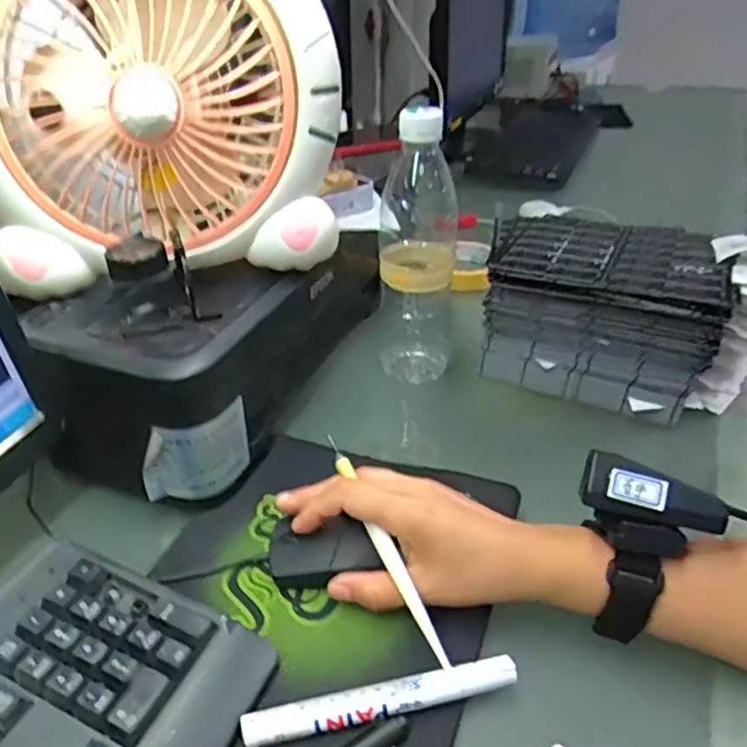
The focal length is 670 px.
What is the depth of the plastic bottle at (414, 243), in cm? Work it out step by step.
Opposite edges: (427, 105), (409, 383)
Actual span across the line of sight ≈ 23.7 cm
Span in the image = √((427 − 409)² + (383 − 105)²) = 279 px
Depth = focal length × actual span / span in the image = 670 × 23.7 / 279 = 56.9 cm
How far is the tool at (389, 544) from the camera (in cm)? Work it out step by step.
Opposite edges: (329, 436), (447, 670)
Actual span across the line of sight ≈ 15.3 cm
Span in the image = √((447 − 329)² + (670 − 436)²) = 262 px
Depth = focal length × actual span / span in the image = 670 × 15.3 / 262 = 39.1 cm
